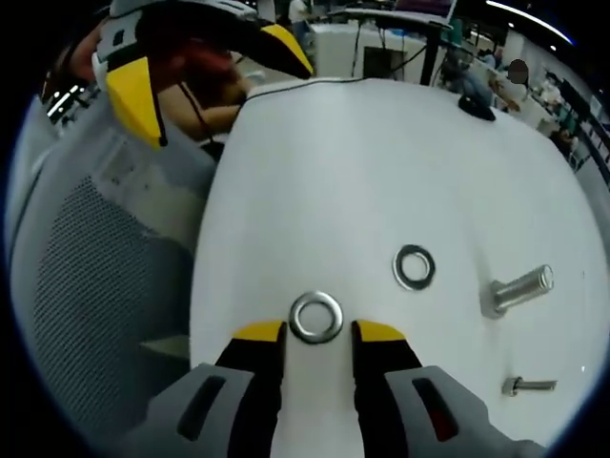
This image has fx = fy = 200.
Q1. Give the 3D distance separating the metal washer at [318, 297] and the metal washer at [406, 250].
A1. 7.5 centimetres

